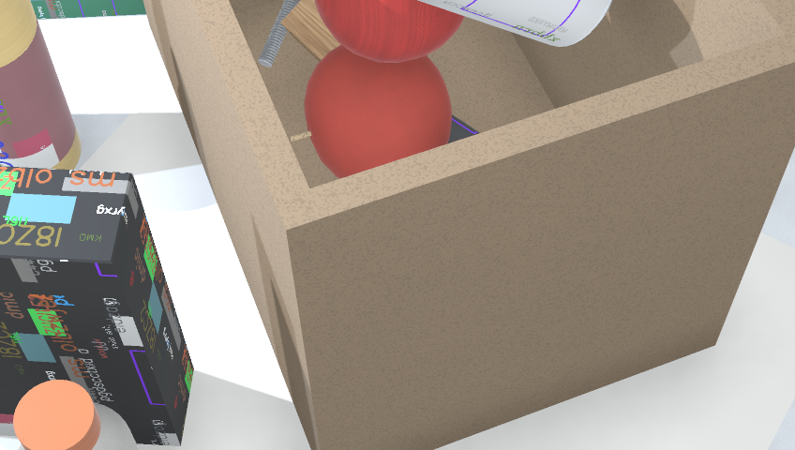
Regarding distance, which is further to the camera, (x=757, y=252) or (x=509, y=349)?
(x=757, y=252)

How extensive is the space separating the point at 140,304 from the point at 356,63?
6.22 inches

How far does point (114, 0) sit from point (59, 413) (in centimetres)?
32.5

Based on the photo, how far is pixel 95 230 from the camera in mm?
491

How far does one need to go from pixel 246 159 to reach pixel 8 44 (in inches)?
7.66

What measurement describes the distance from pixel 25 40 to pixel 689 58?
0.30 metres

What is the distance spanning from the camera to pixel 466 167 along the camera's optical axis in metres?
0.44

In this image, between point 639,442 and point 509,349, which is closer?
point 509,349

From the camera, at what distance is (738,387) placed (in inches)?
25.03

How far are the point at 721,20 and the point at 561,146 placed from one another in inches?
4.13

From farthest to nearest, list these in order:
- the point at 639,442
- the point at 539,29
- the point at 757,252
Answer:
the point at 757,252 > the point at 639,442 > the point at 539,29

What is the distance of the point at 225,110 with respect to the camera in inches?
19.31

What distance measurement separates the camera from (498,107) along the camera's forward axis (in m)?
0.72

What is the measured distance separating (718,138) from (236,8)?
35.8 cm

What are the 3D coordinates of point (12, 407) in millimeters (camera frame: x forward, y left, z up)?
(599, 172, -81)

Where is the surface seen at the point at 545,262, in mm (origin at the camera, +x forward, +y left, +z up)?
(511, -56, -14)

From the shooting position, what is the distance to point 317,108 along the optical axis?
2.032ft

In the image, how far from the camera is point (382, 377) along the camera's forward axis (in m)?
0.54

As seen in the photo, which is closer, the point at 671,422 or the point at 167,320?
the point at 167,320

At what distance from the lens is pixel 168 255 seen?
2.231ft

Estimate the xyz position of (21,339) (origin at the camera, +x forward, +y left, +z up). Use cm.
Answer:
(54.1, 15.2, -4.6)

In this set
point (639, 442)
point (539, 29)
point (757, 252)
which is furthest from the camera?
point (757, 252)

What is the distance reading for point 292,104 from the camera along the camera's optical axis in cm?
72.8
